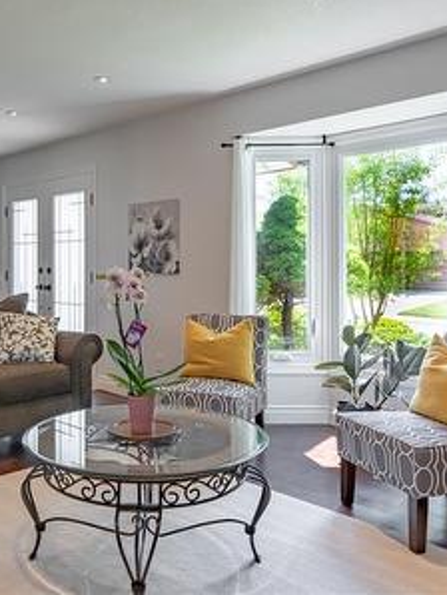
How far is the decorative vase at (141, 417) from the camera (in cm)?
252.3
